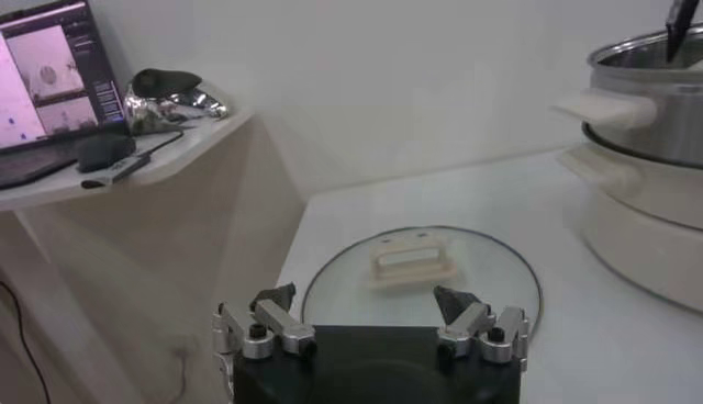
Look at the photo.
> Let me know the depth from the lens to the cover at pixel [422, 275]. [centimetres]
~42 cm
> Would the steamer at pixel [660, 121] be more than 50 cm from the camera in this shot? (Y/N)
N
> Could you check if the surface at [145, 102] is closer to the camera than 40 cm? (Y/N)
N
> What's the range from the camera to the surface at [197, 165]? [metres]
~0.79 m
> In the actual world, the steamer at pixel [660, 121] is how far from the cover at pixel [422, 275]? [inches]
~10 in
